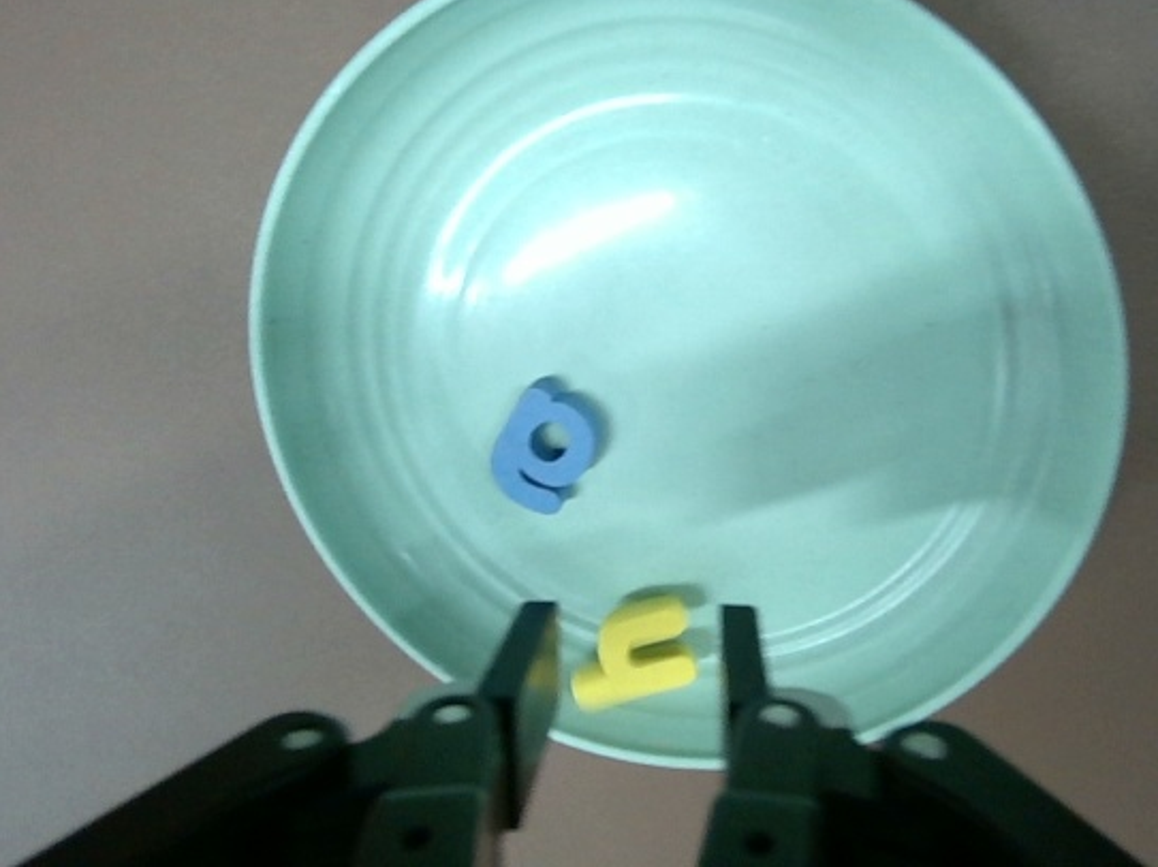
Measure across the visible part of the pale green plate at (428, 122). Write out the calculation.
Actual size ≈ 19.5 cm
Edge pixels: (263, 426), (1112, 265)
Size in pixels = √((1112 - 263)² + (426 - 265)²) = 864 px
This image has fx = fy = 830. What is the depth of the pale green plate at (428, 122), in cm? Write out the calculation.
Distance from the camera = focal length · actual size / size in pixels = 830 · 19.5 / 864 = 18.7 cm
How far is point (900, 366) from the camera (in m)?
0.196
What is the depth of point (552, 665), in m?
0.156
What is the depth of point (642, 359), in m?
0.207
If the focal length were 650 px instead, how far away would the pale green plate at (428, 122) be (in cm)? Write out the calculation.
Distance from the camera = focal length · actual size / size in pixels = 650 · 19.5 / 864 = 14.7 cm
